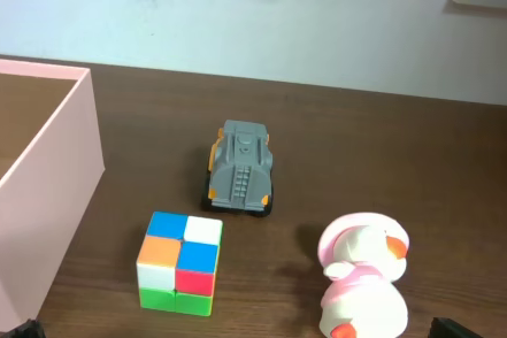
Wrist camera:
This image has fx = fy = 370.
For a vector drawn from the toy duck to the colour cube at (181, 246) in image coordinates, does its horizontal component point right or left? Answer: left
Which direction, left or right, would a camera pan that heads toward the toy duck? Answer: right
